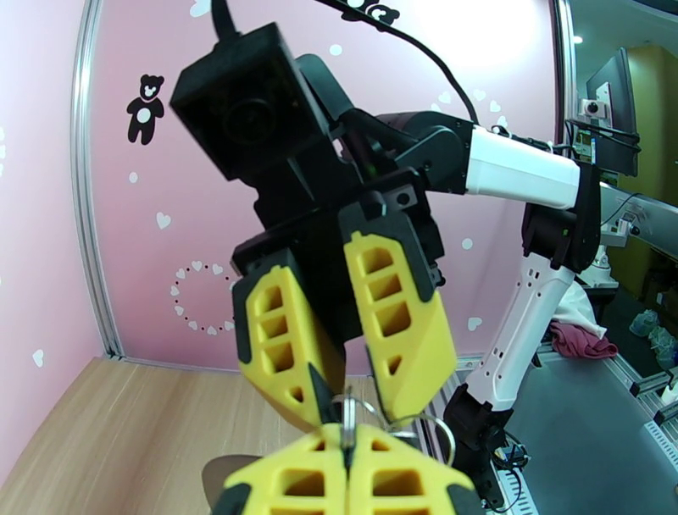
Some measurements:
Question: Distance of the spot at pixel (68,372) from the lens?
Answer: 0.552 metres

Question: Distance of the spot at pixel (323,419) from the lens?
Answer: 0.099 metres

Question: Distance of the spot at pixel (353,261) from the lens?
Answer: 0.127 metres

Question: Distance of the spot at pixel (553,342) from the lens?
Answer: 0.757 metres

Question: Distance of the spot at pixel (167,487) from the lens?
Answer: 0.385 metres

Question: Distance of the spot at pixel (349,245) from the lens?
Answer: 0.133 metres

